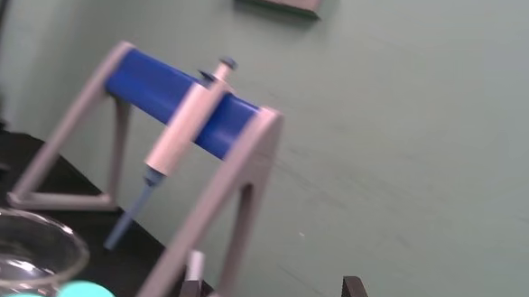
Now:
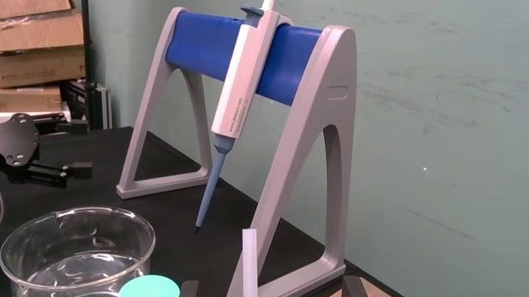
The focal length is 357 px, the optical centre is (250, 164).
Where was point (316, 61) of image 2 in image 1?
[252, 131]
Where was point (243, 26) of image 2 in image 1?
[196, 85]
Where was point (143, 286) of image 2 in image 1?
[85, 292]
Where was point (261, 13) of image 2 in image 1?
[214, 79]
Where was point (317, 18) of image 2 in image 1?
[239, 86]
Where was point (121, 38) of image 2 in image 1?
[31, 38]
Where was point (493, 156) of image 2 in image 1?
[354, 234]
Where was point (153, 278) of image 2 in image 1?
[89, 285]
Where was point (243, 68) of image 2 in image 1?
[189, 119]
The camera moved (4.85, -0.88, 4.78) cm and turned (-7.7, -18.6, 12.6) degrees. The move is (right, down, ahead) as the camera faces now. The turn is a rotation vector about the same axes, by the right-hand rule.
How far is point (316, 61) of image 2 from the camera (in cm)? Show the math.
In image 1: (252, 131)
Lens distortion: small
With the camera's turn undone = (252, 131) rotated by (7.7, 18.6, -12.6) degrees = (359, 65)
Shift in x = 359 - 316 = 43 px
Pixels from centre = 359 - 250 = 109 px
Depth = (focal length * move right - pixels from centre * move ahead) / shift = (357 * 4.85 - 109 * 4.78) / 43 = (1731.45 - 521.02) / 43 = 1210.43 / 43 = 28.1 cm
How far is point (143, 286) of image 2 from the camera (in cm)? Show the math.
In image 1: (85, 292)
Lens distortion: small
With the camera's turn undone = (85, 292) rotated by (7.7, 18.6, -12.6) degrees = (237, 250)
Shift in x = 237 - 143 = 94 px
Pixels from centre = 237 - 250 = -13 px
Depth = (focal length * move right - pixels from centre * move ahead) / shift = (357 * 4.85 - (-13) * 4.78) / 94 = (1731.45 - (-62.14)) / 94 = 1793.59 / 94 = 19.1 cm
